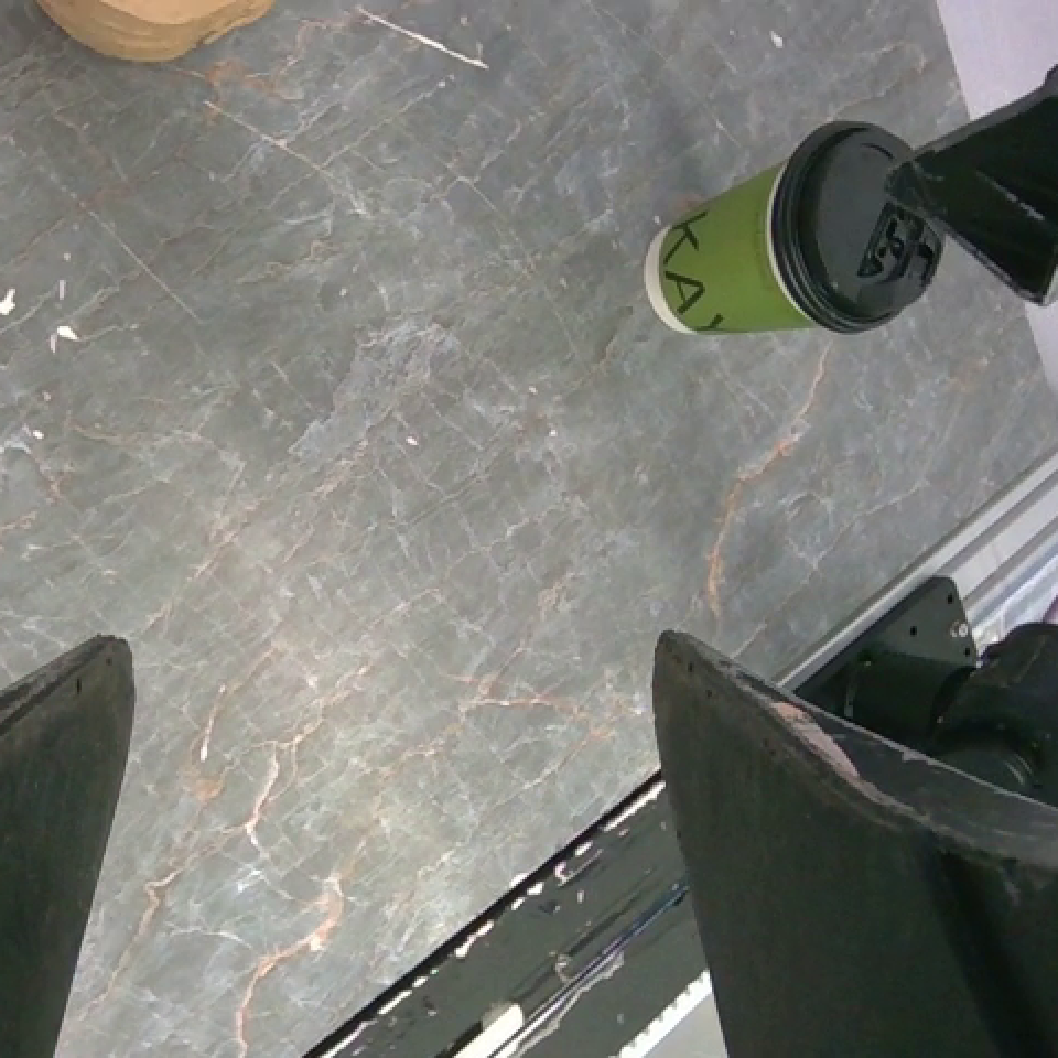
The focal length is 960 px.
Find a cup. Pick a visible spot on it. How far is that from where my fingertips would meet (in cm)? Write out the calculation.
Where the fingertips would meet: pixel (388, 651), depth ≈ 14.9 cm
Cup: pixel (796, 254), depth ≈ 40.4 cm
Forward = object depth - fingertip depth = 40.4 - 14.9 = 25.5 cm
Right of the fingertips ≈ 17.0 cm
Down from the fingertips ≈ -13.7 cm
Total distance = √(forward² + right² + down²) = √(25.5² + 17.0² + (-13.7)²) = 33.6 cm
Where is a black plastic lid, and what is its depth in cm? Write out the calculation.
Position in the image: (856, 247)
Edge pixels: (818, 130), (883, 320)
Span in the image = √((883 - 818)² + (320 - 130)²) = 201 px
Real span ≈ 8.6 cm
Depth = focal length × real span / span in the image = 960 × 8.6 / 201 = 41.1 cm
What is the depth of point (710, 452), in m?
0.529
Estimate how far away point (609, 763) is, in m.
0.504
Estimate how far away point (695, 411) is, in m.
0.524
